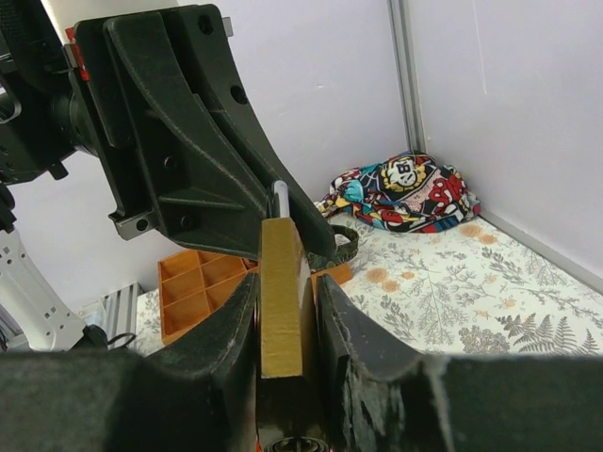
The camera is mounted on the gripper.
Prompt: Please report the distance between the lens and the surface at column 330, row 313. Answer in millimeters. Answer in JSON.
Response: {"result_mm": 105}

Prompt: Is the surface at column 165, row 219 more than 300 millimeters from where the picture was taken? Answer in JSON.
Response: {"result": false}

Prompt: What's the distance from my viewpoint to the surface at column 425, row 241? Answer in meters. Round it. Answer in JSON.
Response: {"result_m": 0.78}

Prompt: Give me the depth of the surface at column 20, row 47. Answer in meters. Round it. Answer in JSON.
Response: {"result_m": 0.21}

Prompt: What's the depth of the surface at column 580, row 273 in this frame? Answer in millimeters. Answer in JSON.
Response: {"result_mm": 617}

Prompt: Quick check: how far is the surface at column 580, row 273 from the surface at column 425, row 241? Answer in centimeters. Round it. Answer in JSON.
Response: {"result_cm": 25}

